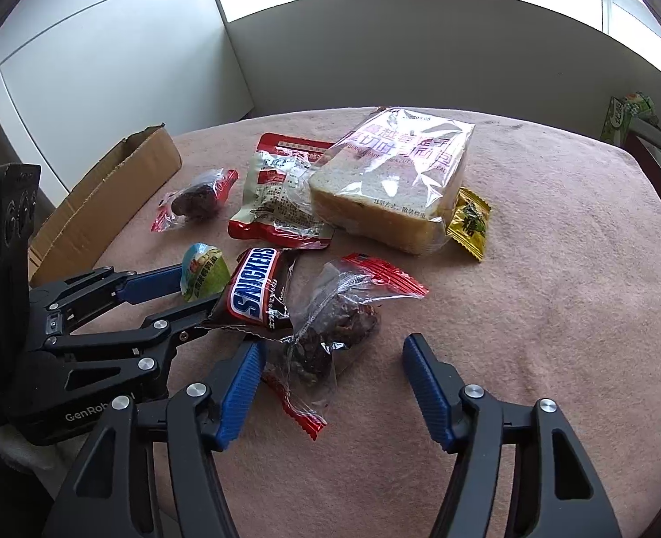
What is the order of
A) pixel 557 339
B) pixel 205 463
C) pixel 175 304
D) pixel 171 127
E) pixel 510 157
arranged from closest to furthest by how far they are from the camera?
1. pixel 205 463
2. pixel 557 339
3. pixel 175 304
4. pixel 510 157
5. pixel 171 127

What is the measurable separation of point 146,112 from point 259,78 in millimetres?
389

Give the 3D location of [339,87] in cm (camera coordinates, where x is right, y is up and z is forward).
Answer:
(2.5, 50.1, 63.2)

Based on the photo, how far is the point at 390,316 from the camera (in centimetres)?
13.3

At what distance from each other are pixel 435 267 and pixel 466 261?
2.0cm

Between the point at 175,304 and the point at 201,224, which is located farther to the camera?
the point at 201,224

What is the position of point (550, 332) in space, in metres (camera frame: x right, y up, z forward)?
(0.113, -0.033, 0.104)

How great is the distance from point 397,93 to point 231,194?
61.0 cm

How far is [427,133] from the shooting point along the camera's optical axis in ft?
0.516

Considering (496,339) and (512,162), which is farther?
(512,162)

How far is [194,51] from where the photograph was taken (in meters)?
0.462

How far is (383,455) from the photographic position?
3.70 inches

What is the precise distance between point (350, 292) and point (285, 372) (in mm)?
43

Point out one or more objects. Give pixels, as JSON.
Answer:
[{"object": "crinkly clear-wrapped dark cake", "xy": [331, 337]}]

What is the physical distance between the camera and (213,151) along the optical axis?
29.7 centimetres

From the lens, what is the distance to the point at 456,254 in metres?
0.146

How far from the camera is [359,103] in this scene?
0.662m

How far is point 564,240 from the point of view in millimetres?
133
